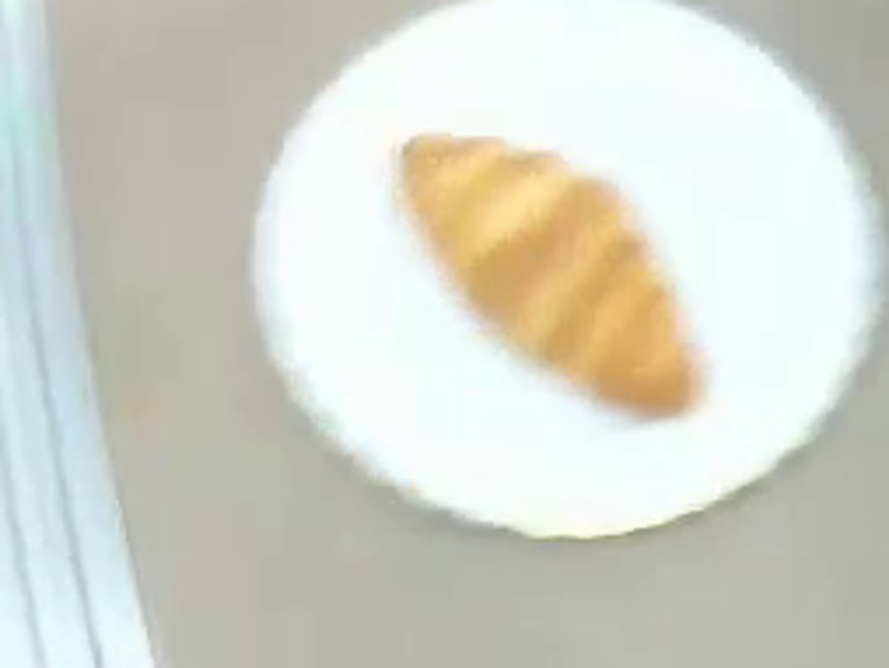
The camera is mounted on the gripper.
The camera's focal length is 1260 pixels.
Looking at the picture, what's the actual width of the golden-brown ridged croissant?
6.3 cm, roughly.
